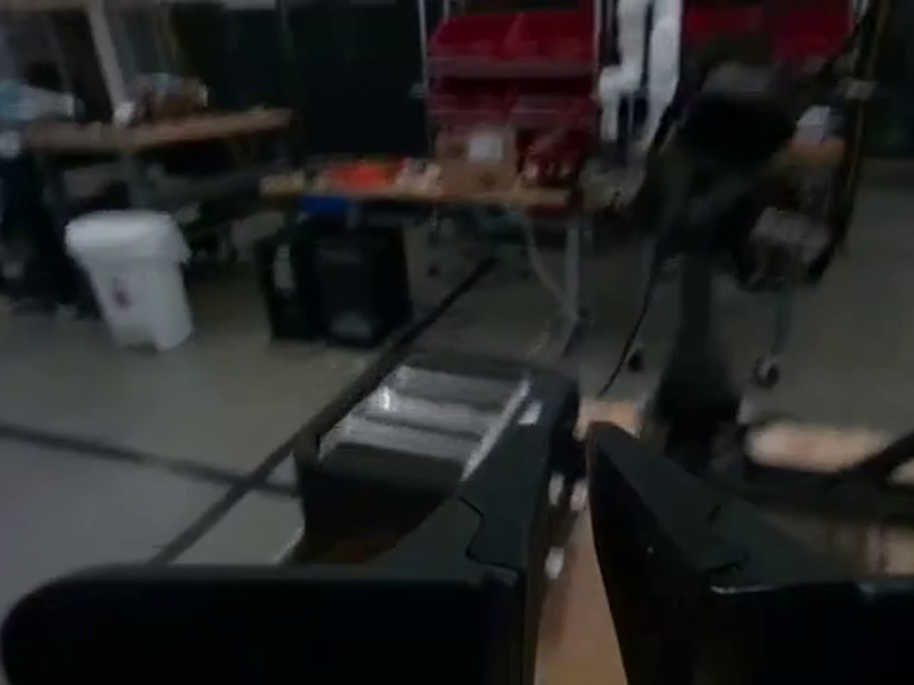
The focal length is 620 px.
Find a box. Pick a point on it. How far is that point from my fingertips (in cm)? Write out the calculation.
Where the fingertips would meet: pixel (579, 455), depth: about 11.0 cm
Box: pixel (476, 151), depth: about 287.6 cm
Forward = object depth - fingertip depth = 287.6 - 11.0 = 276.6 cm
Right of the fingertips: about -22.1 cm
Down from the fingertips: about -93.6 cm
Distance = sqrt(forward^2 + right^2 + down^2) = sqrt(276.6^2 + (-22.1)^2 + (-93.6)^2) = 292.8 cm
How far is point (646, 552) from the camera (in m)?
0.076
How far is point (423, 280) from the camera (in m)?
4.073
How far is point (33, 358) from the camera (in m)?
3.052
